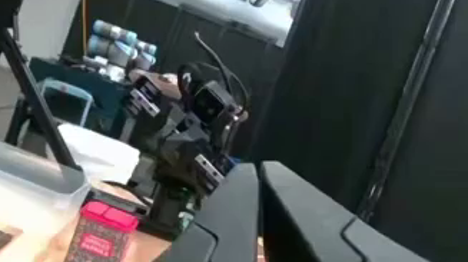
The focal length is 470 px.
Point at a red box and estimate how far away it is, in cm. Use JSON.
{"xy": [106, 228], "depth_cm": 53.0}
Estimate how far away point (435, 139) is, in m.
1.36
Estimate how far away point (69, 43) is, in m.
4.92
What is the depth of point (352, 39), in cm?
156.2
